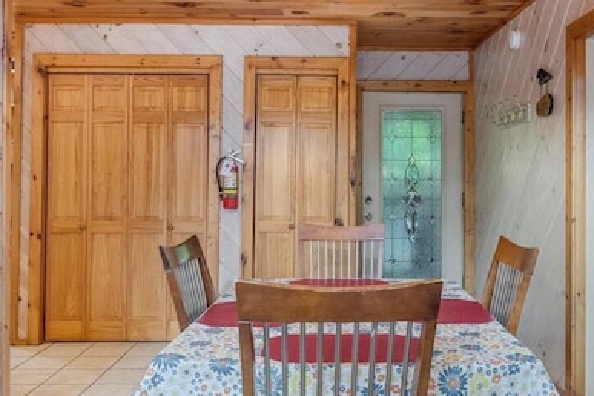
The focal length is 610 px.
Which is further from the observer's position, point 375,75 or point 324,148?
point 375,75

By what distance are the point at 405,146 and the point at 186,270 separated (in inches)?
129

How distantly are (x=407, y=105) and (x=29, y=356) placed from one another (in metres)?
3.38

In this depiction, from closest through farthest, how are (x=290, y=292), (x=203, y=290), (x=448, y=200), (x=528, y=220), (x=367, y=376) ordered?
(x=290, y=292)
(x=367, y=376)
(x=203, y=290)
(x=528, y=220)
(x=448, y=200)

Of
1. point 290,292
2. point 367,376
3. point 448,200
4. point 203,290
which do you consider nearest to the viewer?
point 290,292

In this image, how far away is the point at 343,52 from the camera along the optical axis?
13.9ft

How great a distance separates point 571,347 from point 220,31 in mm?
2982

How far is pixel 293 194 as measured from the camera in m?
4.29

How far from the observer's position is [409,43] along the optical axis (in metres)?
4.93

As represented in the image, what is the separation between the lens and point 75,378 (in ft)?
12.1

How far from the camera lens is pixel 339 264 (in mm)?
3113

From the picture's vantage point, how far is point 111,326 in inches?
174

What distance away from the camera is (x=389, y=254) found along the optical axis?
17.0 feet

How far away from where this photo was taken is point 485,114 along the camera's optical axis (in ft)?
15.6

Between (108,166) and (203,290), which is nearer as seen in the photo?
(203,290)

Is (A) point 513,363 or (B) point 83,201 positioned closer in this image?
(A) point 513,363

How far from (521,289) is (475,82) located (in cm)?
337

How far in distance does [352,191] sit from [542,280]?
136cm

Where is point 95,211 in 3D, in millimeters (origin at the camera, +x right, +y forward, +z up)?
(-1406, 4419, -87)

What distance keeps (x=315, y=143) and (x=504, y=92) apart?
1406mm

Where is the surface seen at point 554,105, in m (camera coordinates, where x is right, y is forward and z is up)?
(1.46, 3.37, 0.53)

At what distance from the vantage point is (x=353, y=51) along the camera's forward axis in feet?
13.9

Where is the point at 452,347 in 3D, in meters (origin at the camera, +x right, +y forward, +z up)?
(0.43, 1.69, -0.41)
